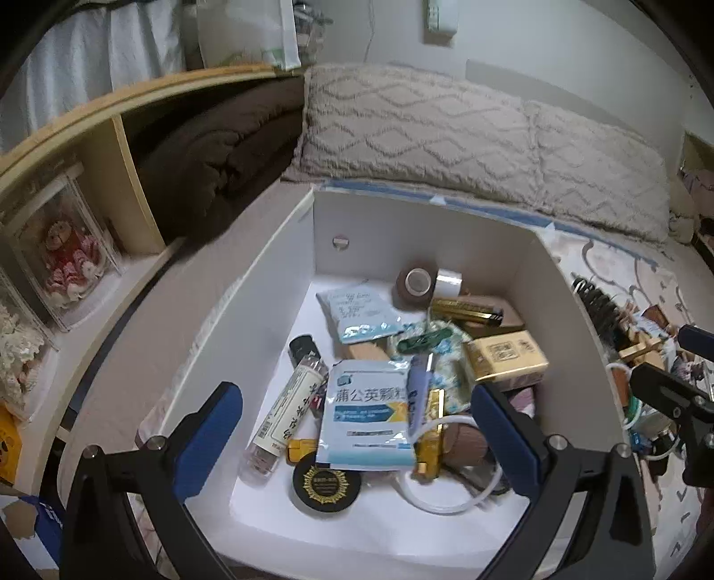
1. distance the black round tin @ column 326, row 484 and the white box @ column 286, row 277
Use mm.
177
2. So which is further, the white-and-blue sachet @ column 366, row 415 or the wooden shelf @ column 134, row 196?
wooden shelf
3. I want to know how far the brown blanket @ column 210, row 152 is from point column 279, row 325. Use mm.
308
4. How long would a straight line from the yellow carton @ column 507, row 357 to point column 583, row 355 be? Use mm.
70
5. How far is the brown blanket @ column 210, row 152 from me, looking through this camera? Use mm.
331
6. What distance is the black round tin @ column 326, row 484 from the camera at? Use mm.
157
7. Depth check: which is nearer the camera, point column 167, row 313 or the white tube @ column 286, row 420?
white tube @ column 286, row 420
